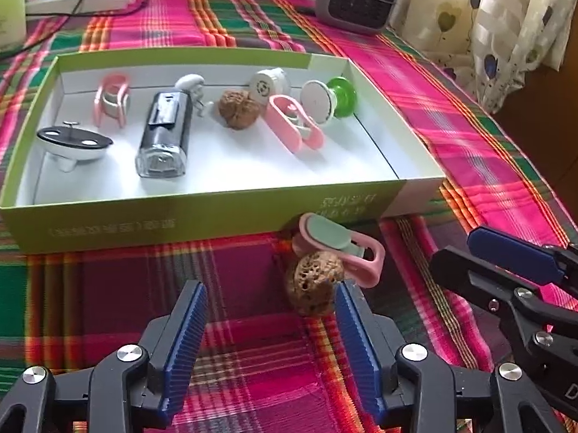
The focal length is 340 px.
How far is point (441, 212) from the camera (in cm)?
22.2
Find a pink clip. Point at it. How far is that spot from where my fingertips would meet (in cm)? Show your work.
Where the fingertips would meet: at (269, 289), depth ≈ 13.1 cm
Pink clip: at (299, 133), depth ≈ 21.2 cm
Forward = object depth - fingertip depth = 21.2 - 13.1 = 8.1 cm
Right of the fingertips ≈ 1.9 cm
Down from the fingertips ≈ -7.9 cm
Straight-line distance = sqrt(forward^2 + right^2 + down^2) = sqrt(8.1^2 + 1.9^2 + (-7.9)^2) = 11.5 cm
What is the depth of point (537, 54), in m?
0.679
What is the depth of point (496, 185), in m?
0.268
